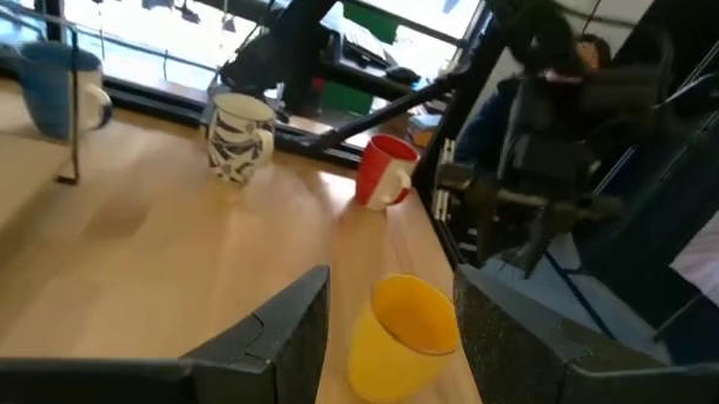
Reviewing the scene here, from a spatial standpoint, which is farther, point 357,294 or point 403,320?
point 357,294

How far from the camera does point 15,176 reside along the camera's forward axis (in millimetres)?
373

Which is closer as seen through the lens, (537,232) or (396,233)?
(537,232)

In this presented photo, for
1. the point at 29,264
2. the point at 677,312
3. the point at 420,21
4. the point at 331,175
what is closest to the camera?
the point at 29,264

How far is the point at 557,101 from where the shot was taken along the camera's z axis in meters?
0.401

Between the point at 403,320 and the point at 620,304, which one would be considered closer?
the point at 403,320

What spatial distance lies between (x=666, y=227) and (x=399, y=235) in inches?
88.82

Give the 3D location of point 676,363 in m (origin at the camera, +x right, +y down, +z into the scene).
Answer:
(1.616, 0.826, 1.974)

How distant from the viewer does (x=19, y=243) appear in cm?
36.6

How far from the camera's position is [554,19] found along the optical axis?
388mm

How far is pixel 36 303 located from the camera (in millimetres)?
324

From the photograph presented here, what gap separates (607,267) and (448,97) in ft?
7.521

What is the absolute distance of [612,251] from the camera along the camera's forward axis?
97.03 inches

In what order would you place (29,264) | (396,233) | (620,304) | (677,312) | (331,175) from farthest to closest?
(620,304) → (677,312) → (331,175) → (396,233) → (29,264)

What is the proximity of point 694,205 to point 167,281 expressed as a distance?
2555 mm

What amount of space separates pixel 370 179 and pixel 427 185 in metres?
0.190

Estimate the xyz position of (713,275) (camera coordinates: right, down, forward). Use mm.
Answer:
(1713, 357, 1885)

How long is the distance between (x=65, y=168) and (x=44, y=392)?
19.37 inches

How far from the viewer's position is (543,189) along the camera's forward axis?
0.393m

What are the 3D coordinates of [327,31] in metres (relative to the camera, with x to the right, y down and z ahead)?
(-0.085, -0.451, 1.045)

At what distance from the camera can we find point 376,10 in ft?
11.078

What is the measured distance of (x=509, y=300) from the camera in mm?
82

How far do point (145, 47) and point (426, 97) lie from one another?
2.796m
